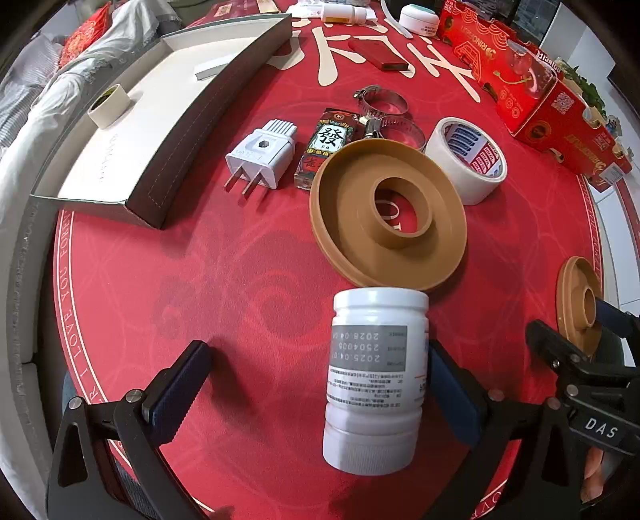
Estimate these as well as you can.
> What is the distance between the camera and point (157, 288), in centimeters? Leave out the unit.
11.7
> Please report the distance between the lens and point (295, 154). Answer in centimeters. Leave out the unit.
13.7
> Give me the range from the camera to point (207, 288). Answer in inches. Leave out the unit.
4.6
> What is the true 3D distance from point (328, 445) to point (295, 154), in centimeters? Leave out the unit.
15.1
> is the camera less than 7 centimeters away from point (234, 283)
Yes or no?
no
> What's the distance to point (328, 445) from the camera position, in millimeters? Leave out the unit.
77
